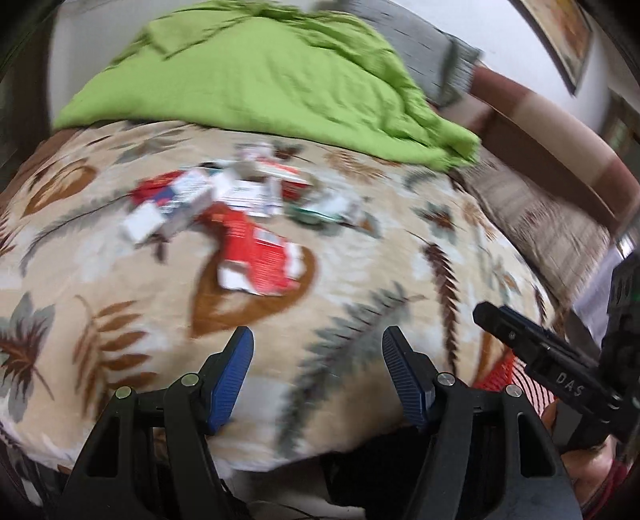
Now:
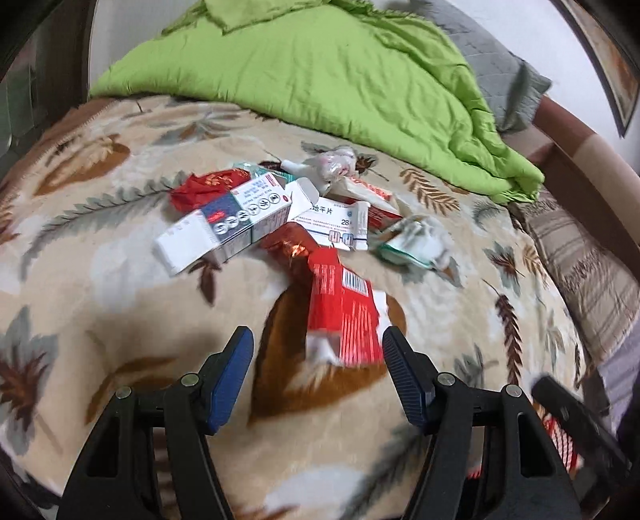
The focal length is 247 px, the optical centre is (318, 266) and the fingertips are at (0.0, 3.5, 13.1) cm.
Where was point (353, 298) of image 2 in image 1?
[266, 248]
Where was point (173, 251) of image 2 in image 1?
[134, 229]
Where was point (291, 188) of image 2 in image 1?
[216, 176]
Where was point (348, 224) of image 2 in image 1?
[265, 197]
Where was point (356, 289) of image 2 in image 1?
[269, 242]
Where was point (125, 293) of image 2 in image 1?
[102, 266]
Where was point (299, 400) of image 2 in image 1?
[224, 321]
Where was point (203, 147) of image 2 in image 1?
[153, 159]
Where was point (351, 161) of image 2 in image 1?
[266, 149]
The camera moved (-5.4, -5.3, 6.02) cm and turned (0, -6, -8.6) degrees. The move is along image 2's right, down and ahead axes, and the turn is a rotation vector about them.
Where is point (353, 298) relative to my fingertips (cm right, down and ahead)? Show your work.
Same point in image 1: (266, 248)
Lens distortion: small
Corrected for the turn = (266, 248) rotated by (0, 6, 8.6) degrees = (296, 243)
Parallax in x = 296 − 353 = -57 px
Pixels from centre = 296 − 318 = -22 px
Depth = (focal length × move right − pixels from centre × move ahead) ÷ parallax = (247 × (-5.4) − (-22) × 6.02) ÷ (-57) = (-1333.8 − (-132.44)) ÷ (-57) = -1201.36 ÷ (-57) = 21.1 cm
Right of the camera = (x − centre x) × depth ÷ focal length = (353 − 318) × 21.1 ÷ 247 = 3.0 cm
Down from the camera = (y − centre y) × depth ÷ focal length = (298 − 266) × 21.1 ÷ 247 = 2.7 cm
From the fingertips = (right, down, depth) − fingertips = (3.0, 2.7, 21.1) − (0.0, 3.5, 13.1) = (3.0, -0.8, 8.0) cm
Is that point where the fingertips would close? no
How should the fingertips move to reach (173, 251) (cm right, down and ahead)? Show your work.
Same point in image 1: (134, 229)
Lens distortion: too large to triangulate
Depth by eye ≈ 15.8 cm
Right of the camera ≈ -10.7 cm
Down from the camera ≈ -1.1 cm
From the fingertips = (right, down, depth) − fingertips = (-10.7, -1.1, 15.8) − (0.0, 3.5, 13.1) = (-10.7, -4.6, 2.7) cm
Is that point where the fingertips would close? no
